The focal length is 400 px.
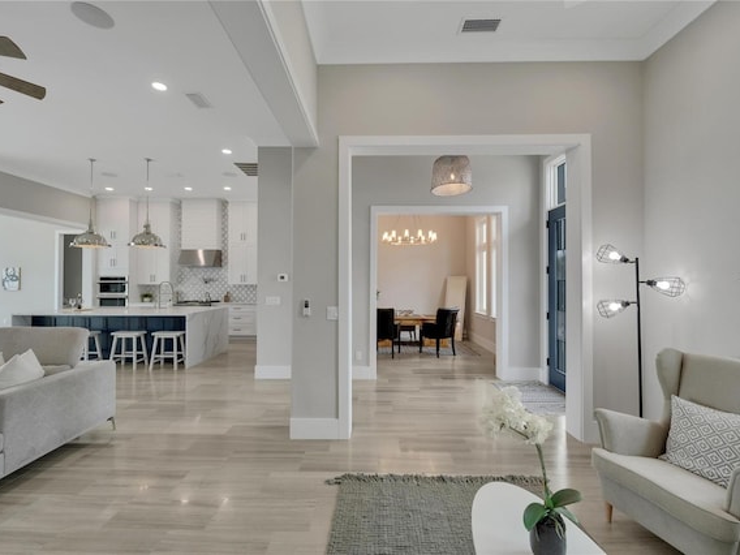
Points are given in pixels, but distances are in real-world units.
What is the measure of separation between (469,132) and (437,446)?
8.98 ft

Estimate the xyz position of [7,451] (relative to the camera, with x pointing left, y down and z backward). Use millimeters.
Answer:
(2339, 1121, -2537)

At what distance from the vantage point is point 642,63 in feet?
11.5

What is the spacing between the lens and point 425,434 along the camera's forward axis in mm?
3613

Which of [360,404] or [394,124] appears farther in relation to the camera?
[360,404]

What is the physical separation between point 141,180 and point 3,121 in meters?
2.81

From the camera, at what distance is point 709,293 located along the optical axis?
2798 mm

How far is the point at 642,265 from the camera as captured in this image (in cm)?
346

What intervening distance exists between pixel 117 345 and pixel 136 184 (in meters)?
3.25

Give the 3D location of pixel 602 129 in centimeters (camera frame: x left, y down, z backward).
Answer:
(-205, -130, -350)

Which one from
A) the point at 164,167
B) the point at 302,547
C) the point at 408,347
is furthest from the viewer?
the point at 408,347

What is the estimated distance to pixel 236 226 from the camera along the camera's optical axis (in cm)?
928

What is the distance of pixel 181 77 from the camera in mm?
3736

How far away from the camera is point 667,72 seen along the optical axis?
323 cm

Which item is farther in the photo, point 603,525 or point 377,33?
point 377,33

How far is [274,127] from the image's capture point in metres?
4.99

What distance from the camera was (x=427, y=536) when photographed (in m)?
2.17

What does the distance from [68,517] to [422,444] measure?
97.3 inches

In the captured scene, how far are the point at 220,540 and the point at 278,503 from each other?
0.42 metres

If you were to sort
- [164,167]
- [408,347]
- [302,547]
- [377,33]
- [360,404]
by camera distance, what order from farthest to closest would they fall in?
1. [408,347]
2. [164,167]
3. [360,404]
4. [377,33]
5. [302,547]

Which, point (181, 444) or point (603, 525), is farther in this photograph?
point (181, 444)

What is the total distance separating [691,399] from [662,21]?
2.93 m

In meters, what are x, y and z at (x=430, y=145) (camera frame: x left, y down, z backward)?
(-0.54, -1.17, -3.52)
